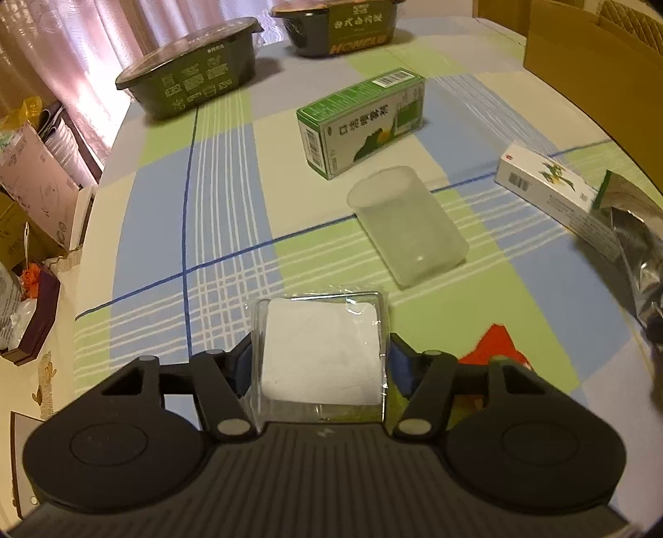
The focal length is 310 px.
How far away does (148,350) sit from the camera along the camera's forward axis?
0.18 m

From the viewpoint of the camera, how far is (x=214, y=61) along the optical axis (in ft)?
1.02

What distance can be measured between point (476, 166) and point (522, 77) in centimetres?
25.6

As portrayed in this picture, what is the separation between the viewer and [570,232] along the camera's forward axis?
0.18 m

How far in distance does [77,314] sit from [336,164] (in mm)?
265

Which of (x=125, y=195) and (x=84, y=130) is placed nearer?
(x=125, y=195)

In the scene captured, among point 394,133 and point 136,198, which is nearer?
point 394,133

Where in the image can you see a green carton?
[362, 122]

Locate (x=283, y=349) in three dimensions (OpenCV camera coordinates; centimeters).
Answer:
(-1.9, 3.8, 13.3)

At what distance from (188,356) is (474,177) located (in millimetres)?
253

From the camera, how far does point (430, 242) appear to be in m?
0.19

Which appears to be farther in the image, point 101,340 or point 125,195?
point 125,195

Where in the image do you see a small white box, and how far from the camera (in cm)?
(546, 186), 18.2 cm

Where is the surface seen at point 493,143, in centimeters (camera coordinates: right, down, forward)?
(16.0, -11.4, 24.5)

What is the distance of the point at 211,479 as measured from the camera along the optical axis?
4.3 centimetres

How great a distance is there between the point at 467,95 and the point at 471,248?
222mm

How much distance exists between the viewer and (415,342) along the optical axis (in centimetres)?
16.7

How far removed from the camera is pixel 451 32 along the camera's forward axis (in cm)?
42.1

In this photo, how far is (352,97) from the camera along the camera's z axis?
21.2cm
